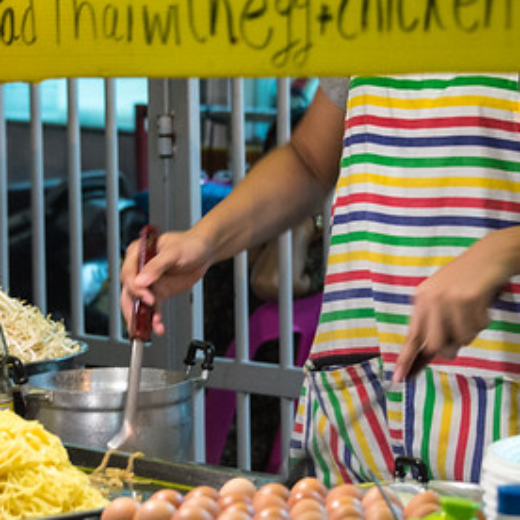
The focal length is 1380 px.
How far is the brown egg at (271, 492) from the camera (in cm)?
169.7
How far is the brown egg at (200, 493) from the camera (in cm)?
169.4
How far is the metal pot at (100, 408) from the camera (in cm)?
232.2
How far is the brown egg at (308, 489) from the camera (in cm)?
170.9
